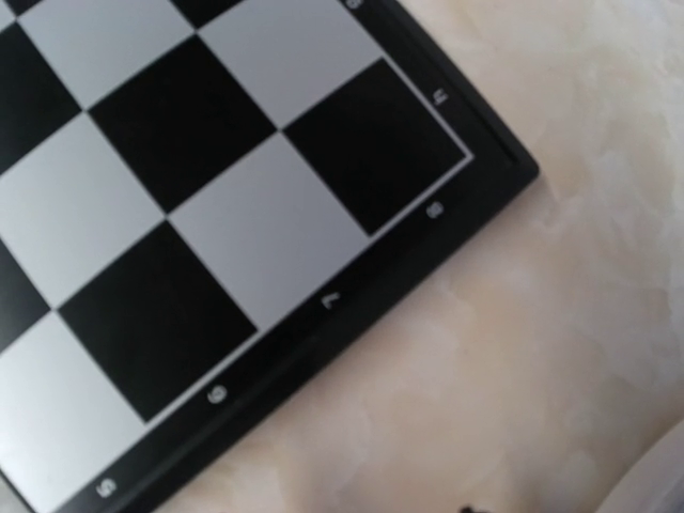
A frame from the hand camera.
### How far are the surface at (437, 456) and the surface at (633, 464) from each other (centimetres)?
Roughly 6.2 centimetres.

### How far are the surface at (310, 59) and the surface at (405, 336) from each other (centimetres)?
Roughly 7.1 centimetres.

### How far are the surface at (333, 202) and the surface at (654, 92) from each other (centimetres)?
Roughly 11.8 centimetres.

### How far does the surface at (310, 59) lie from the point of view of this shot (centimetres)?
Estimated at 12.4 centimetres.

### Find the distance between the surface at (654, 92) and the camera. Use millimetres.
Its depth is about 158 millimetres.

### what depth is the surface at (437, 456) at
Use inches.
Approximately 5.2 inches.

